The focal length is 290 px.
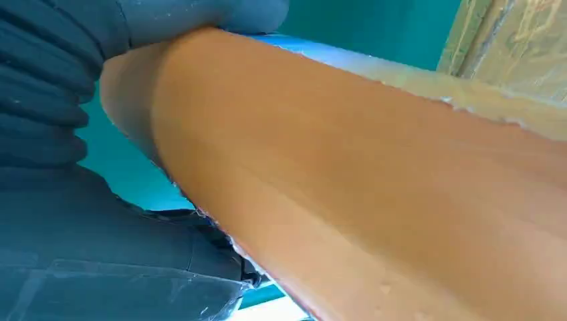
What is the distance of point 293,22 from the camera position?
0.21 m
